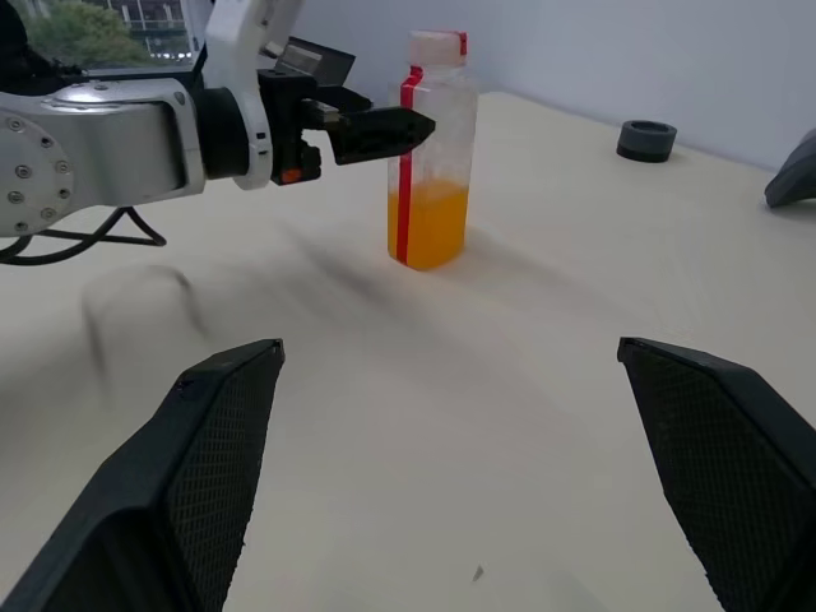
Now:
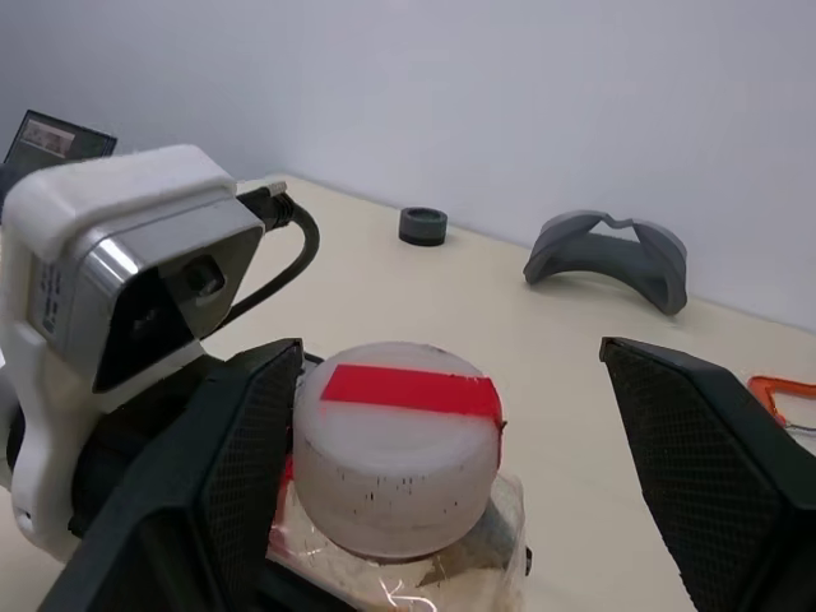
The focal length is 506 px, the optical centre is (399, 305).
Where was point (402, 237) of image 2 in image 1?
[620, 152]
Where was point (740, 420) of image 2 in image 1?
on the gripper
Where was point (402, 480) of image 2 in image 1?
moved
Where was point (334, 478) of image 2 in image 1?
moved
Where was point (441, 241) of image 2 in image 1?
[666, 157]
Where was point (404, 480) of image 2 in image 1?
moved
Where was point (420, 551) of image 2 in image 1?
moved
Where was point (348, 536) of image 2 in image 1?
moved
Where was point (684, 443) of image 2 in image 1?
on the gripper
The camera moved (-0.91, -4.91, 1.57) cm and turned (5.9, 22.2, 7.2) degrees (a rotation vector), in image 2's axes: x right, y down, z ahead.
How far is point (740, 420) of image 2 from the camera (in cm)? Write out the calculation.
In image 1: it moves with the camera, so can't triangulate
Estimated depth ≈ 6.8 cm
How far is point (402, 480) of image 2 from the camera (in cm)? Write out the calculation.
In image 1: it moved, so can't triangulate
Estimated depth ≈ 8.8 cm
